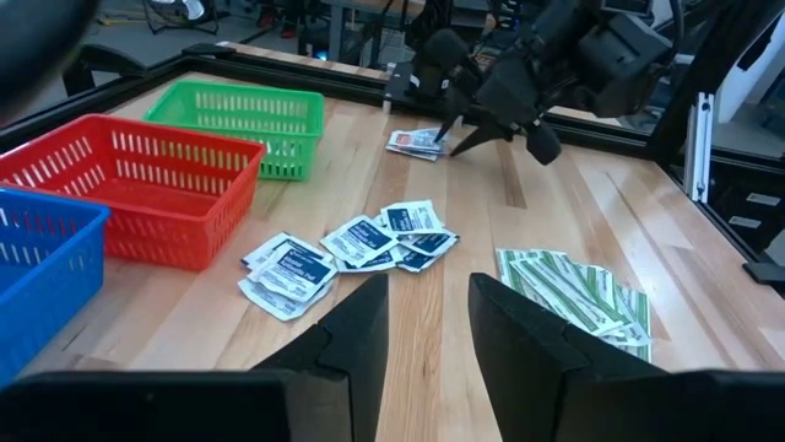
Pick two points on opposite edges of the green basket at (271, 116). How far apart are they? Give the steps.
Actual size ≈ 15.1 cm
Edges: (145, 118), (319, 139)
Size in the image = sqrt((319 - 145)^2 + (139 - 118)^2) = 175 px
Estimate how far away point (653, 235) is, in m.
0.423
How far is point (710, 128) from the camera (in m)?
0.529
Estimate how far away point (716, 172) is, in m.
0.582
